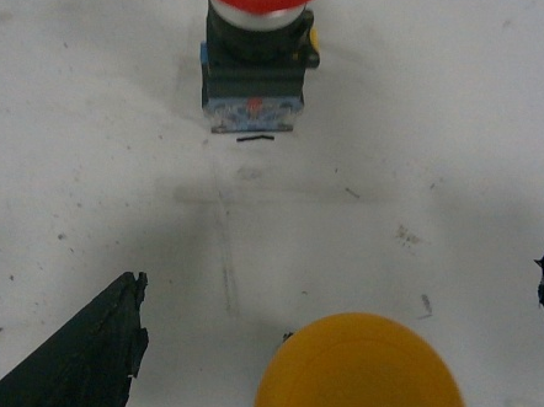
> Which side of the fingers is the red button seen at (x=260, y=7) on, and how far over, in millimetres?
left 14
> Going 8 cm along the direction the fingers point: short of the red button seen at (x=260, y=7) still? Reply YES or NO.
NO
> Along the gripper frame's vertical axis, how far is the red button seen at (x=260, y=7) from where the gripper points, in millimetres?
up 41
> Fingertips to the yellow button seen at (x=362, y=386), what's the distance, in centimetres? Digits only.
2
